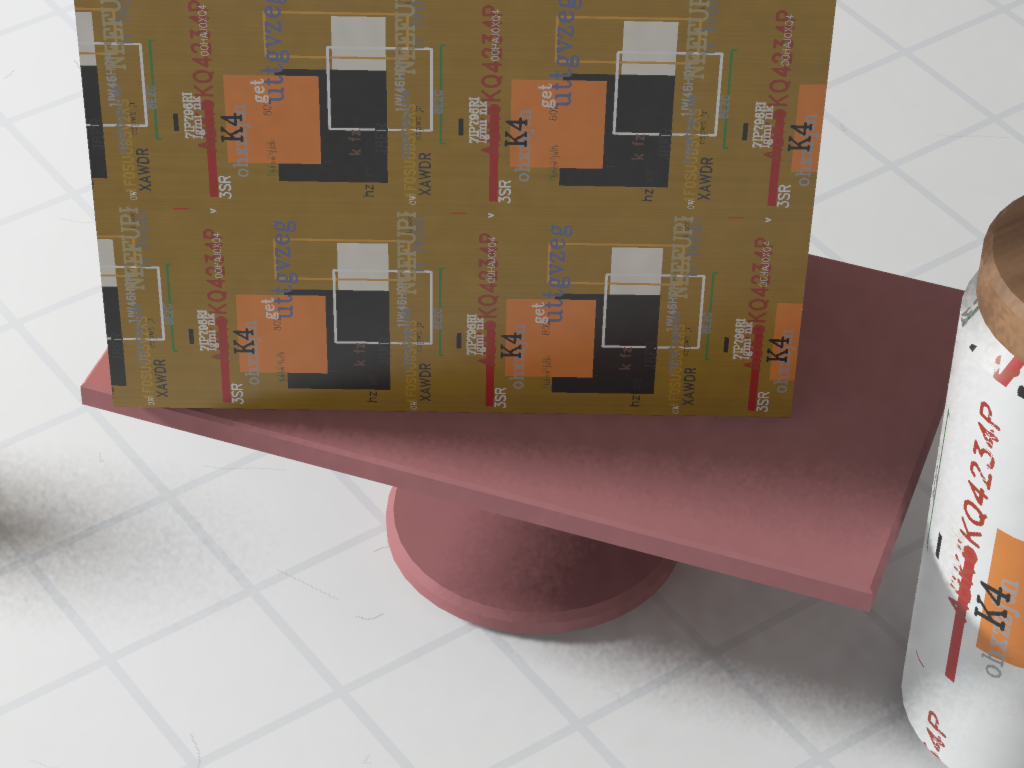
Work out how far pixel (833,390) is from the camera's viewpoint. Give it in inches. 29.4 in.
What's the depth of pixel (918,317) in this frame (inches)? 30.2 in.
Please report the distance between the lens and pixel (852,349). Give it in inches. 29.9 in.
